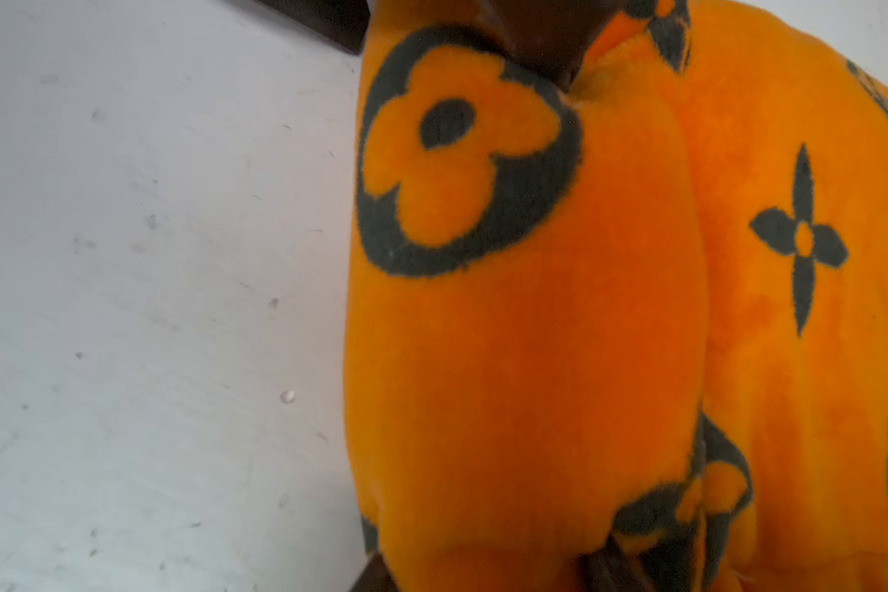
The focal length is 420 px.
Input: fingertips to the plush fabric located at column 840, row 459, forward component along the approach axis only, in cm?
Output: 3.8
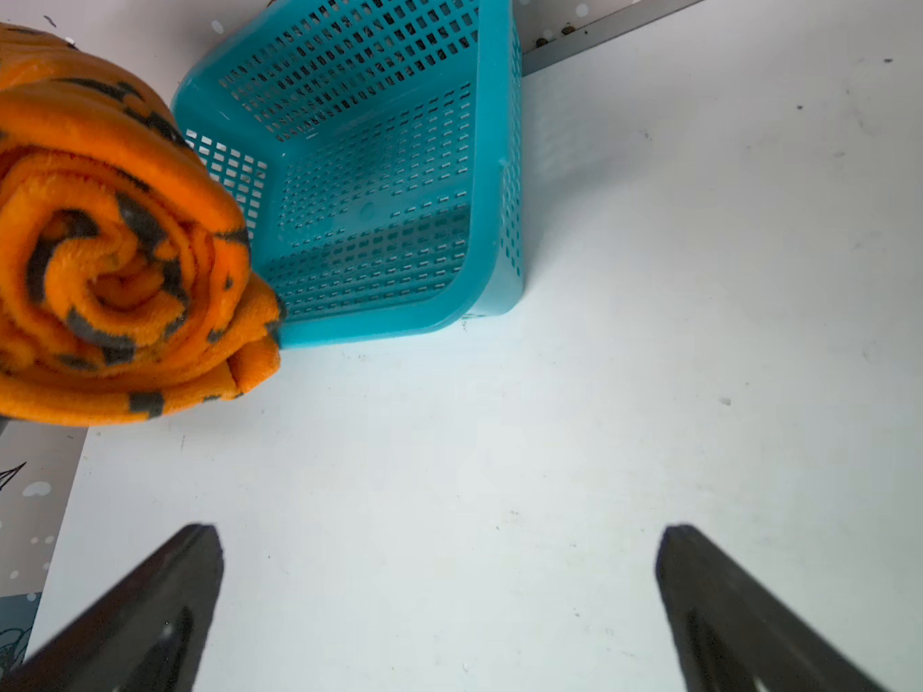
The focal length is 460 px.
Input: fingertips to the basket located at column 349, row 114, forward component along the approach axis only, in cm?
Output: 38.0
